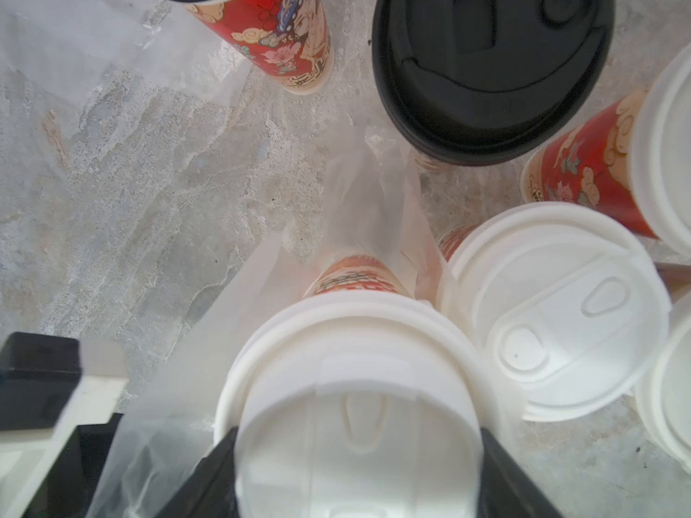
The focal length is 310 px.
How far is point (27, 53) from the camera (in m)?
0.318
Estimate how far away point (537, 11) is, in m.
0.110
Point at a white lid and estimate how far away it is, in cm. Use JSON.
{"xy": [562, 289], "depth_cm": 12.1}
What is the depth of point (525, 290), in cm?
12.3
